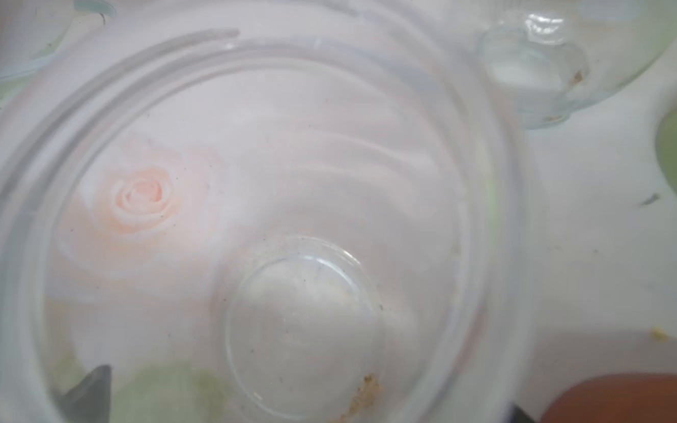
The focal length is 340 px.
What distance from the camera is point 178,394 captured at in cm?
12.3

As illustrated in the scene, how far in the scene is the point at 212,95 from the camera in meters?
0.189

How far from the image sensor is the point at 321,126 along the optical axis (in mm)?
177

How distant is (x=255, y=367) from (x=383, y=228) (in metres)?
0.073

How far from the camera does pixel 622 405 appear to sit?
12.0 cm

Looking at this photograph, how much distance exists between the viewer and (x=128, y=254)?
0.147 metres

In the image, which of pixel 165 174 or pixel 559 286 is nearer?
pixel 559 286

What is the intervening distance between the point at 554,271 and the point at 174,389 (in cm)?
14.9

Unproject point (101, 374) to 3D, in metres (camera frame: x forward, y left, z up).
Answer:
(0.125, 0.094, -0.060)

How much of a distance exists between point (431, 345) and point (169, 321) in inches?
4.02

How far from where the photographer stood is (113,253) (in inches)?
5.79

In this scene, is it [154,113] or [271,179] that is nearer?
[271,179]

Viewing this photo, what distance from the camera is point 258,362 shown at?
0.423ft

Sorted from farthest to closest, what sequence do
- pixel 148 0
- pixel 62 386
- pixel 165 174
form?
1. pixel 148 0
2. pixel 165 174
3. pixel 62 386

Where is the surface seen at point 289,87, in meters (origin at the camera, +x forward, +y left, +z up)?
(0.190, 0.029, 0.066)

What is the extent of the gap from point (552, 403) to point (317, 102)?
0.489 feet

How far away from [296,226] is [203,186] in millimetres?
53

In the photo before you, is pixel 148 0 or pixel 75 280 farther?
pixel 148 0

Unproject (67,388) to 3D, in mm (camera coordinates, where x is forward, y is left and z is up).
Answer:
(123, 107, -65)

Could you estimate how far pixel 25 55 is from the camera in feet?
0.694

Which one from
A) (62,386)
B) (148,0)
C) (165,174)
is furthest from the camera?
(148,0)

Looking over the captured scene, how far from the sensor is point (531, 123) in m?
0.173

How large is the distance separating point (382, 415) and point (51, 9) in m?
0.348
